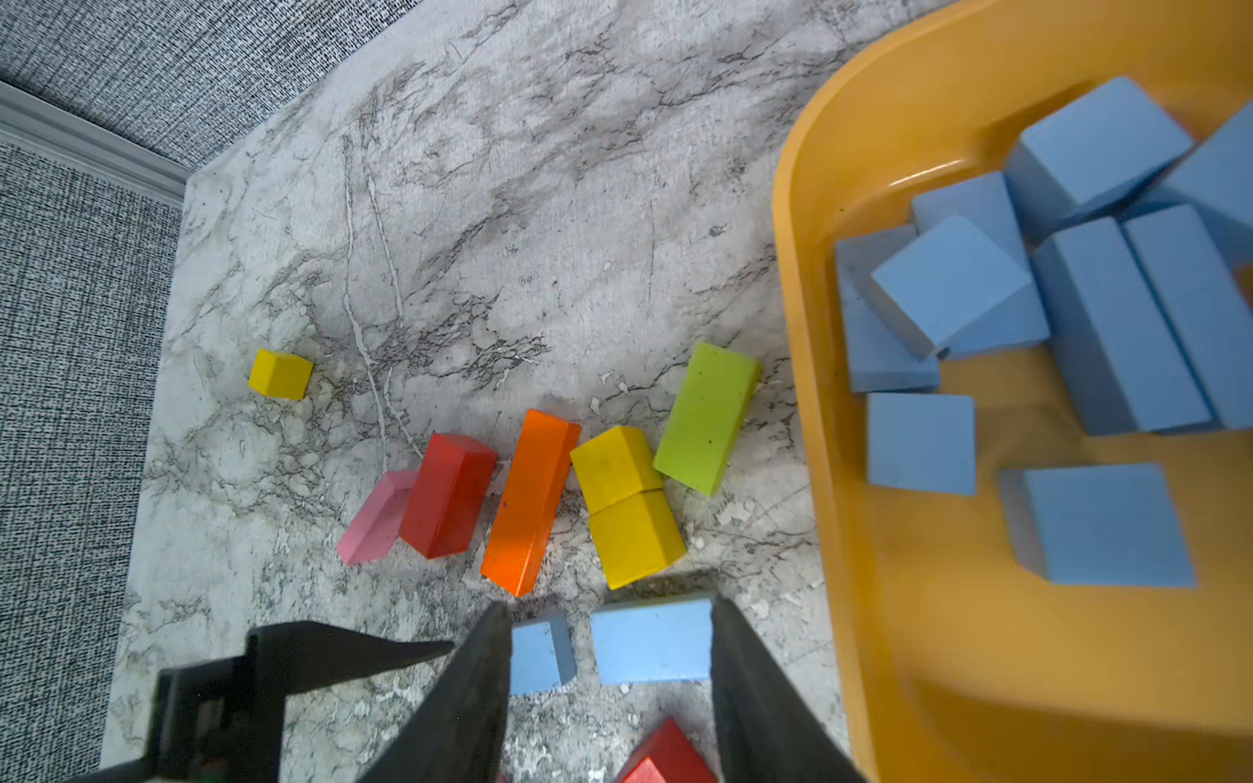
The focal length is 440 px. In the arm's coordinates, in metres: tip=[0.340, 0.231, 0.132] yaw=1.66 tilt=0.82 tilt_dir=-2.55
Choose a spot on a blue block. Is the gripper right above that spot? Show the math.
Blue block: pixel (1094, 523)
Where the gripper would land: (733, 558)
Error right in the image ≈ 0.111 m
Error up in the image ≈ 0.020 m
Image right, in the arm's axes = (cos(yaw), sin(yaw)) = (cos(1.66), sin(1.66)) = (-0.089, 0.996)
Image up, in the arm's axes = (-sin(yaw), cos(yaw)) = (-0.996, -0.089)
Move = error right × image right + error up × image up = 0.111 × (-0.089, 0.996) + 0.020 × (-0.996, -0.089) = (-0.030, 0.109) m
Target = tip + move = (0.340, 0.231) + (-0.030, 0.109) = (0.310, 0.340) m
Length of the move = √((-0.030)² + 0.109²) = 0.113 m
Lined up (within 0.02 m)? 0.113 ≥ 0.02, so no
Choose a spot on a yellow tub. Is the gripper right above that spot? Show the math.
Yellow tub: pixel (1011, 678)
Where the gripper would land: (733, 558)
Error right in the image ≈ 0.094 m
Error up in the image ≈ -0.030 m
Image right, in the arm's axes = (cos(yaw), sin(yaw)) = (cos(1.66), sin(1.66)) = (-0.089, 0.996)
Image up, in the arm's axes = (-sin(yaw), cos(yaw)) = (-0.996, -0.089)
Move = error right × image right + error up × image up = 0.094 × (-0.089, 0.996) + (-0.030) × (-0.996, -0.089) = (0.022, 0.096) m
Target = tip + move = (0.340, 0.231) + (0.022, 0.096) = (0.362, 0.327) m
Length of the move = √(0.022² + 0.096²) = 0.098 m
Lined up (within 0.02 m)? 0.098 ≥ 0.02, so no
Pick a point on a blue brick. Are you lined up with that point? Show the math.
Blue brick: pixel (920, 428)
Where the gripper would land: (733, 558)
Error right in the image ≈ 0.072 m
Error up in the image ≈ 0.047 m
Image right, in the arm's axes = (cos(yaw), sin(yaw)) = (cos(1.66), sin(1.66)) = (-0.089, 0.996)
Image up, in the arm's axes = (-sin(yaw), cos(yaw)) = (-0.996, -0.089)
Move = error right × image right + error up × image up = 0.072 × (-0.089, 0.996) + 0.047 × (-0.996, -0.089) = (-0.053, 0.068) m
Target = tip + move = (0.340, 0.231) + (-0.053, 0.068) = (0.287, 0.299) m
Length of the move = √((-0.053)² + 0.068²) = 0.086 m
Lined up (within 0.02 m)? 0.086 ≥ 0.02, so no
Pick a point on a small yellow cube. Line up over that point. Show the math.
Small yellow cube: pixel (280, 370)
Where the gripper would land: (733, 558)
Error right in the image ≈ -0.347 m
Error up in the image ≈ 0.111 m
Image right, in the arm's axes = (cos(yaw), sin(yaw)) = (cos(1.66), sin(1.66)) = (-0.089, 0.996)
Image up, in the arm's axes = (-sin(yaw), cos(yaw)) = (-0.996, -0.089)
Move = error right × image right + error up × image up = -0.347 × (-0.089, 0.996) + 0.111 × (-0.996, -0.089) = (-0.080, -0.355) m
Target = tip + move = (0.340, 0.231) + (-0.080, -0.355) = (0.260, -0.124) m
Length of the move = √((-0.080)² + (-0.355)²) = 0.364 m
Already lined up (within 0.02 m)? 0.364 ≥ 0.02, so no
